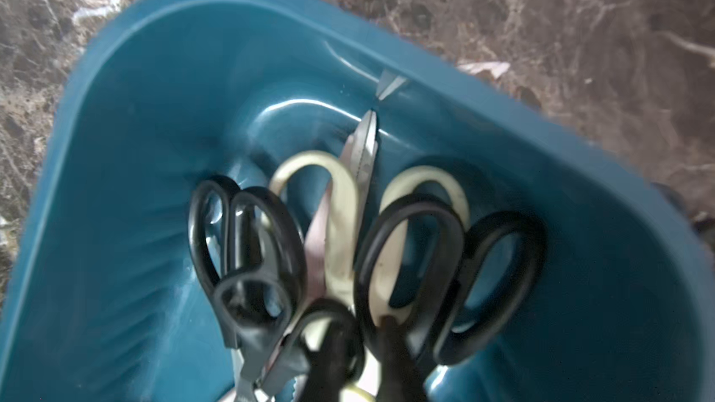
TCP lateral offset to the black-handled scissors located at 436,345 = 1.2 inches right
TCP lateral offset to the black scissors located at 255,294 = 1.5 inches left
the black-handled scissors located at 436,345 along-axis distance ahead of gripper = 0.3 inches
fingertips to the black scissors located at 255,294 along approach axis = 0.6 inches
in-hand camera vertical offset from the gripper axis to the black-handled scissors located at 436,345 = 0.6 inches down
